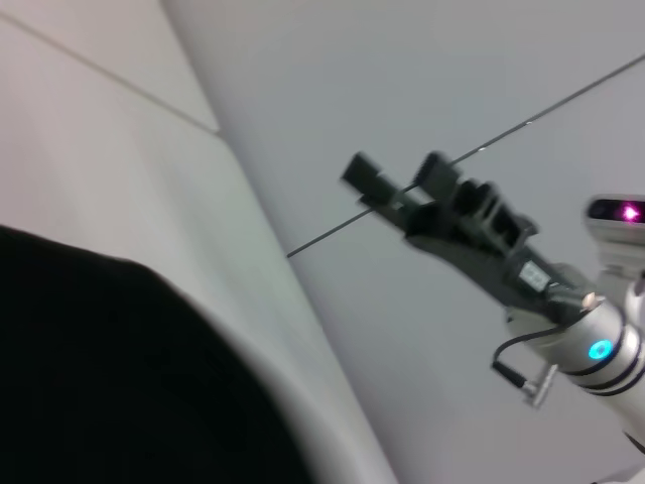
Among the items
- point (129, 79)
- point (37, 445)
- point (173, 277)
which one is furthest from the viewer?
point (129, 79)

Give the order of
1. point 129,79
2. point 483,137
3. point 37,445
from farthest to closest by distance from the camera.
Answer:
point 483,137 > point 129,79 > point 37,445

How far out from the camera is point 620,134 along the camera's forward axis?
2.144 ft

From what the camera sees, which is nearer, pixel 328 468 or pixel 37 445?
pixel 37 445

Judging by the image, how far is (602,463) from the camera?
66.1 cm

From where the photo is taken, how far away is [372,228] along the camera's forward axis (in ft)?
2.354

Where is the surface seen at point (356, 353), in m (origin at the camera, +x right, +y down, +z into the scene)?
(0.048, 0.127, 0.721)

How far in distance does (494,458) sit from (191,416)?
0.449 m

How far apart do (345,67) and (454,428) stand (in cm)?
43.4

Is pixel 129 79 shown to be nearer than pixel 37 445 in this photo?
No

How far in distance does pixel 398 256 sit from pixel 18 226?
1.553 ft

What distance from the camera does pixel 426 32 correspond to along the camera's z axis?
2.301 feet

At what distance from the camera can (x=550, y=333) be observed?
39.4 cm

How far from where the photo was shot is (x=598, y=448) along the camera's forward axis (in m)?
0.661

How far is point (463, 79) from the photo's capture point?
69.2 centimetres

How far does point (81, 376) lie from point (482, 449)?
529mm

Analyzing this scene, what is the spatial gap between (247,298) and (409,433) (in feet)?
0.947

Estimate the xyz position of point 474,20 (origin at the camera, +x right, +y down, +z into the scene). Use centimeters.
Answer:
(17.6, -25.0, 68.9)

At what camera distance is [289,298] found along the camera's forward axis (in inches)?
25.88

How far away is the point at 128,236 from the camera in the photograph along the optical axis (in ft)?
1.314

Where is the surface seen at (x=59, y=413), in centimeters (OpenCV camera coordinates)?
(-10.5, 6.9, 25.5)

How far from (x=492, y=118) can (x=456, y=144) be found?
47 mm

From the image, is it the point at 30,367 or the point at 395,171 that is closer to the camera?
the point at 30,367
